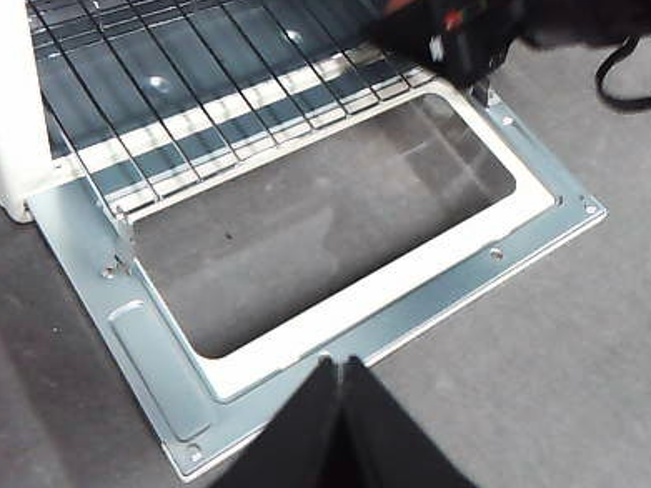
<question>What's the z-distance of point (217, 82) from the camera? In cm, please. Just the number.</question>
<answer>46.9</answer>
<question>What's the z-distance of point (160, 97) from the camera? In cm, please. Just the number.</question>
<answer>45.2</answer>
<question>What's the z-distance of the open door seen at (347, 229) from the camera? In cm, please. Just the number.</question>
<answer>46.8</answer>
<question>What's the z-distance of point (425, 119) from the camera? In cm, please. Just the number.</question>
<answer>52.5</answer>
